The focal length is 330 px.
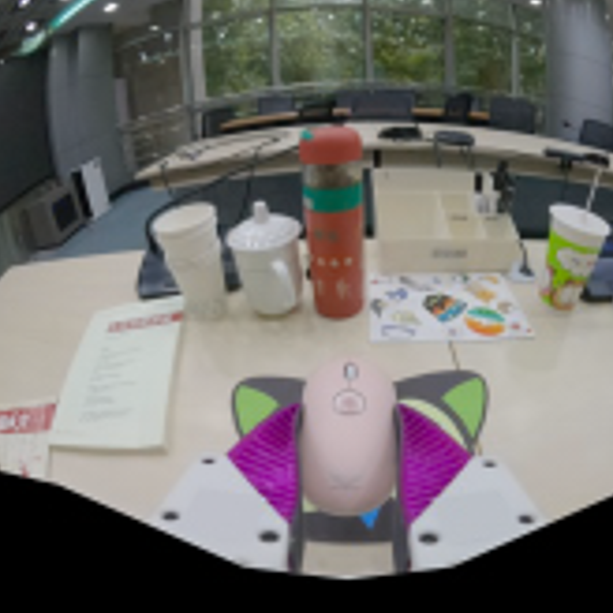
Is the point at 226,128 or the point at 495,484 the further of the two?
the point at 226,128

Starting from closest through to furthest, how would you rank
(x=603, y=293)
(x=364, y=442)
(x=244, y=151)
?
1. (x=364, y=442)
2. (x=603, y=293)
3. (x=244, y=151)

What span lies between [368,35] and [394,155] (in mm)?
3906

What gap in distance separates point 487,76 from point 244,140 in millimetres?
4509

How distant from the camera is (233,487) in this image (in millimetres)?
87

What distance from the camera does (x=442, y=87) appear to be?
3.874 meters

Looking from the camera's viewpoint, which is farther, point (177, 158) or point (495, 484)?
point (177, 158)

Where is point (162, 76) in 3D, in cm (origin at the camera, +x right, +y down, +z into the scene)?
(-238.7, -343.4, 372.2)

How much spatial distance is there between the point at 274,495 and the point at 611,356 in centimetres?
42.6

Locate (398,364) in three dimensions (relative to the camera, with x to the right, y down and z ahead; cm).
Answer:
(9.5, 6.2, 33.1)

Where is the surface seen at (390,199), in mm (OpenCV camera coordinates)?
(131, -169, 487)

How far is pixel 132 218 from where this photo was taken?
3.220 meters

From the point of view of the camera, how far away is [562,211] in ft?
0.999

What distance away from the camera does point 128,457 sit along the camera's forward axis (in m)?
0.265

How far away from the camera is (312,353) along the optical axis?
14.24 inches

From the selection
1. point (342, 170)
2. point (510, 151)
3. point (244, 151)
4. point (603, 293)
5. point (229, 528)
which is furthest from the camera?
point (244, 151)

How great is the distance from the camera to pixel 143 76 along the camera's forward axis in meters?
3.680

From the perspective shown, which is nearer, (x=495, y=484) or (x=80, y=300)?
(x=495, y=484)

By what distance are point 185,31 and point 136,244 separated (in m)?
3.603

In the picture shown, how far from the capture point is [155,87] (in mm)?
3822

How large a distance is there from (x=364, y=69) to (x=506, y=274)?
15.941 ft

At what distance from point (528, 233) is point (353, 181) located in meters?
2.145

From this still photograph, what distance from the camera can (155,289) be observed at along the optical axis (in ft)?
1.558
